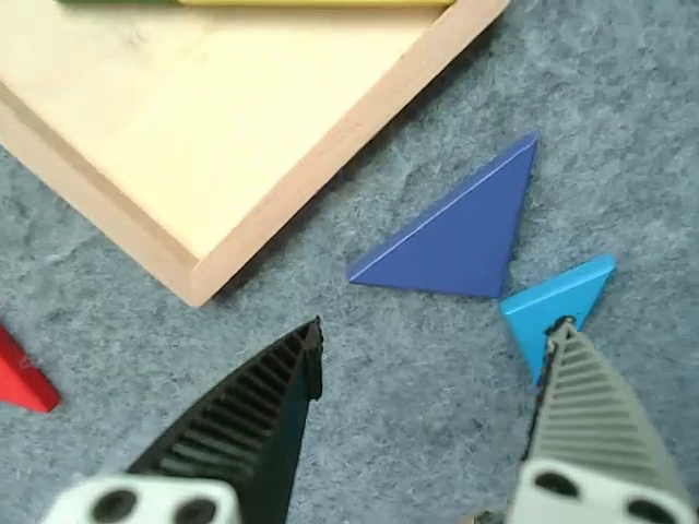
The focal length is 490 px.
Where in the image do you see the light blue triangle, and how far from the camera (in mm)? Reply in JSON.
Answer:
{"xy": [552, 305], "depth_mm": 146}

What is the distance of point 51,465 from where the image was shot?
0.19 metres

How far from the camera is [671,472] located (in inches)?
2.94

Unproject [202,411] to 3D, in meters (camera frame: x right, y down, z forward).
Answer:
(-0.028, 0.028, 0.094)

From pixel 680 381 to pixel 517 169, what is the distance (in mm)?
96

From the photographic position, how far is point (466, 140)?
0.14m

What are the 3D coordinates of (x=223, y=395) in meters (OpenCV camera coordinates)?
(-0.025, 0.026, 0.098)

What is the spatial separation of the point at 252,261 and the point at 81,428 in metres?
0.10

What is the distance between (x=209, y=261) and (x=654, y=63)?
0.13 metres

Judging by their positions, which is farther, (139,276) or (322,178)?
(139,276)

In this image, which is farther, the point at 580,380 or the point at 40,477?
the point at 40,477

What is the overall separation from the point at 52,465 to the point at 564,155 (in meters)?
0.21

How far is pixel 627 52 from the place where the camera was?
12.9 centimetres

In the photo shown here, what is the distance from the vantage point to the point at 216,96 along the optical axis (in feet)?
0.44

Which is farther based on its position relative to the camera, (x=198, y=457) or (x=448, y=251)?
(x=448, y=251)

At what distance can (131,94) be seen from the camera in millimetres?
136

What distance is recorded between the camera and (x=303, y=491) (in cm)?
18.7

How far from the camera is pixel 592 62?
130 mm

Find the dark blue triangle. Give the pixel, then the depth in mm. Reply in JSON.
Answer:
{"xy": [459, 234], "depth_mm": 139}
